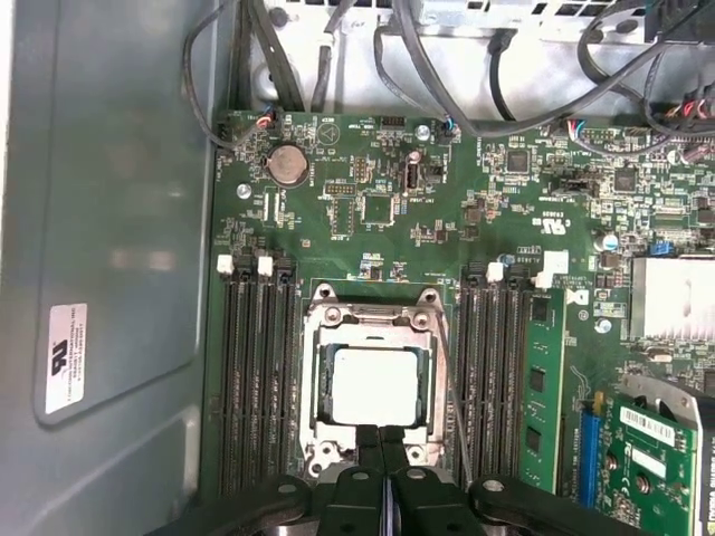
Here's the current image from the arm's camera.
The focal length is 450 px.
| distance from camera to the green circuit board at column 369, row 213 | 23.7 centimeters |
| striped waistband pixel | Can't see any striped waistband |
